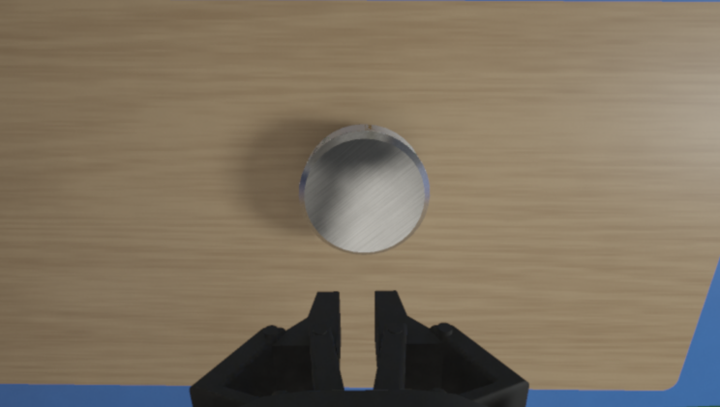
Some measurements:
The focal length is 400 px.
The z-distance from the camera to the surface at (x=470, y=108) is 27.2 cm.
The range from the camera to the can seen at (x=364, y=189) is 25.4 cm.
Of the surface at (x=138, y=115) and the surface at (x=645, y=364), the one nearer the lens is the surface at (x=138, y=115).
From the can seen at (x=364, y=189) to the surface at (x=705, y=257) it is 27.2 cm.
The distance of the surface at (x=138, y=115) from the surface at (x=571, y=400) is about 42.1 cm.
